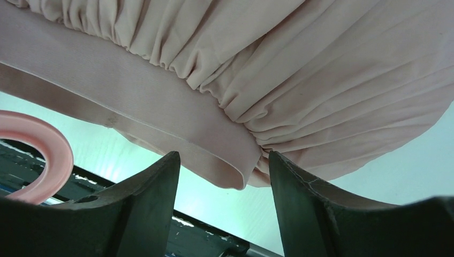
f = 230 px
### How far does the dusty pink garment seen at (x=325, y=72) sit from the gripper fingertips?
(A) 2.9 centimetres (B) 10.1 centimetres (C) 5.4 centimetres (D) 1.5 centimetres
(B) 10.1 centimetres

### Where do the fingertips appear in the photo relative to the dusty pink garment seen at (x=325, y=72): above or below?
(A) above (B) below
(B) below

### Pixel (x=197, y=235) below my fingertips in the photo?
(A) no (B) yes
(B) yes

